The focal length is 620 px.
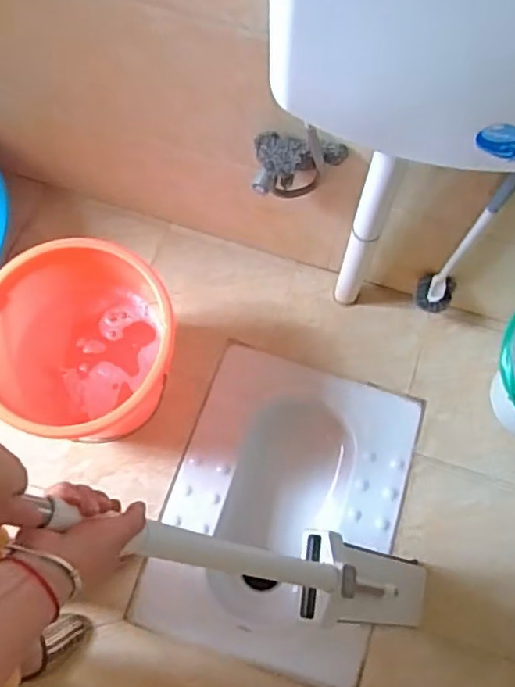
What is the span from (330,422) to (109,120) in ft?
2.319

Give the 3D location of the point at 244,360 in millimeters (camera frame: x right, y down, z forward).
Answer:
(-26, 35, 1266)

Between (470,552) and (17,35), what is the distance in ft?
3.866

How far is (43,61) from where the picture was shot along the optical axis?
102.7cm

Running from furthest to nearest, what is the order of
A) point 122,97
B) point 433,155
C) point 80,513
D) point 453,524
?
point 453,524, point 122,97, point 433,155, point 80,513

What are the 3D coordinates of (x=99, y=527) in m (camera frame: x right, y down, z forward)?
(-0.122, 0.143, 0.479)

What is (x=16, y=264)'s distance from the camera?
38.95 inches

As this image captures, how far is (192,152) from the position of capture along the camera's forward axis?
3.607 ft

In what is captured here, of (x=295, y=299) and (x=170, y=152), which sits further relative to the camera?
(x=295, y=299)

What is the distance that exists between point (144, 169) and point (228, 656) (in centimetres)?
91.8

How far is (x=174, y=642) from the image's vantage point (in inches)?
43.28

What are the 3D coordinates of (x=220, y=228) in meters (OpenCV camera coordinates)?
(-0.078, -0.242, 1.300)

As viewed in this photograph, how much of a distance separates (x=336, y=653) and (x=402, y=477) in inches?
13.01

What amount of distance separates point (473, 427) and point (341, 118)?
727mm

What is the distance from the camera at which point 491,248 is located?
1.084 metres

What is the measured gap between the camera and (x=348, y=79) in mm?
655

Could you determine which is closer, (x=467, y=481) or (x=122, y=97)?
(x=122, y=97)

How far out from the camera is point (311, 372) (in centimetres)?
126.2

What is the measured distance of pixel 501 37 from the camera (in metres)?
0.555

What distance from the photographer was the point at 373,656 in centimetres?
109.5

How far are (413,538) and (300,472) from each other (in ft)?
0.773

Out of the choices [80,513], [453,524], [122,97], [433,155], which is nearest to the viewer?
[80,513]
